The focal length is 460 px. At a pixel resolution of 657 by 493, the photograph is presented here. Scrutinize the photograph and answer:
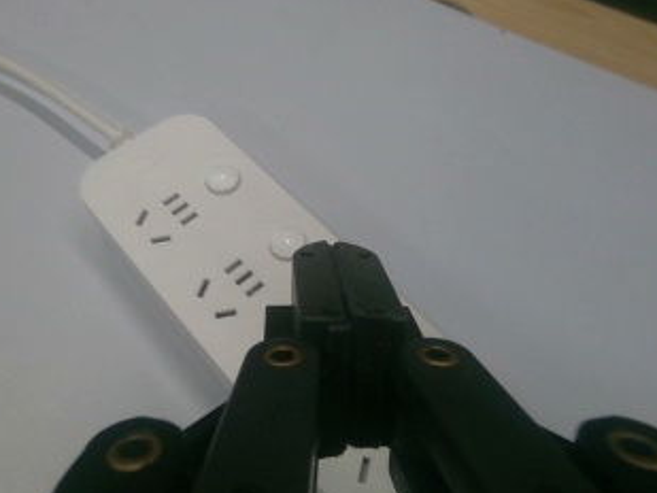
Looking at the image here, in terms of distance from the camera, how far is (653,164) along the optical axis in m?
0.266

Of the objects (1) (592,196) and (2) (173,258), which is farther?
(1) (592,196)

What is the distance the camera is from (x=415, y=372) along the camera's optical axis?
0.071 metres

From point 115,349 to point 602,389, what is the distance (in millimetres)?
201

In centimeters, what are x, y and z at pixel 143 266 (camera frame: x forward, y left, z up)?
(17.1, 7.1, -0.8)

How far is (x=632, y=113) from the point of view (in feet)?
0.933

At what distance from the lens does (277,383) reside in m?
0.066

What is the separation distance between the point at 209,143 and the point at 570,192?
0.184 meters

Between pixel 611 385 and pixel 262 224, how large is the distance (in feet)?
0.516

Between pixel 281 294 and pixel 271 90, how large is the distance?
0.476 feet

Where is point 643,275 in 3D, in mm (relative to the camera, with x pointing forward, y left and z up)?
(230, -145, -13)

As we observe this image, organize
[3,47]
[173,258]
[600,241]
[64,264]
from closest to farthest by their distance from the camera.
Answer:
1. [173,258]
2. [64,264]
3. [600,241]
4. [3,47]

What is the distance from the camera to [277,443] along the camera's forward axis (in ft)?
0.181

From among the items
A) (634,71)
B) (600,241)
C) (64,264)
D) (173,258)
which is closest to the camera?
(173,258)

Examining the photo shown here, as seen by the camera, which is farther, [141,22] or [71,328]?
[141,22]

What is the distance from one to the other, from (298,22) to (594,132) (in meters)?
0.187

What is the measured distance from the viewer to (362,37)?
295 mm

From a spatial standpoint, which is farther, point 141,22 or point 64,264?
point 141,22

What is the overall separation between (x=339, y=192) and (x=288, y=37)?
4.82 inches

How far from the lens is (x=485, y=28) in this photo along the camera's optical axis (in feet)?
1.014

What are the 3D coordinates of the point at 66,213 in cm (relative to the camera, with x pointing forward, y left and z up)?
(21.3, 12.8, 1.6)

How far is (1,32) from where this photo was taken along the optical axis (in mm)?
270

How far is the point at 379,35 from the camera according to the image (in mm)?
297
